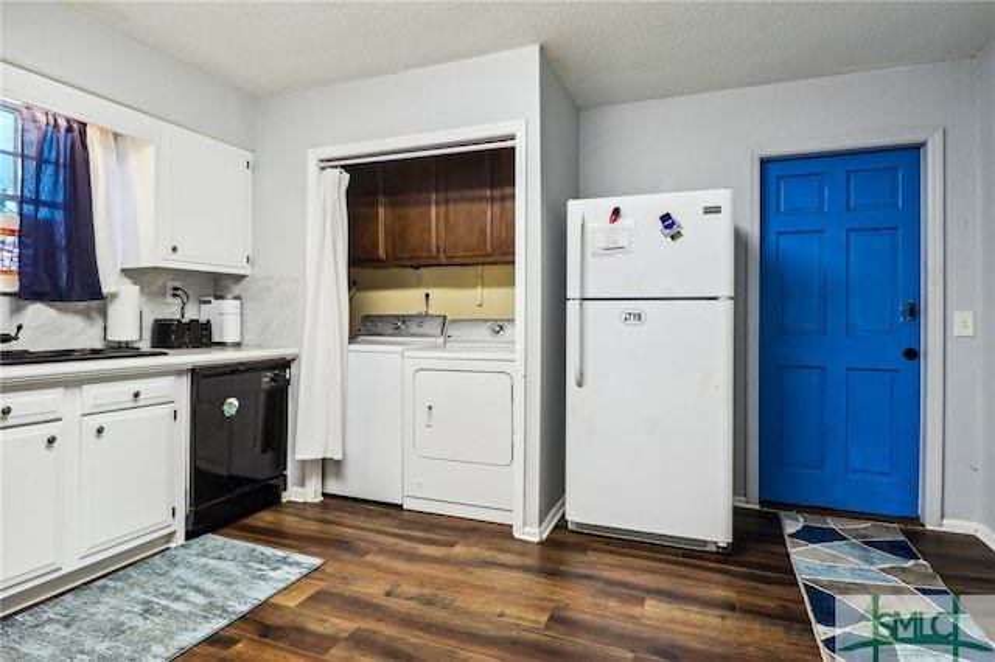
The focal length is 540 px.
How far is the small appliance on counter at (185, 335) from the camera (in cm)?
308.4
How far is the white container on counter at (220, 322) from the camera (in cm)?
331.8
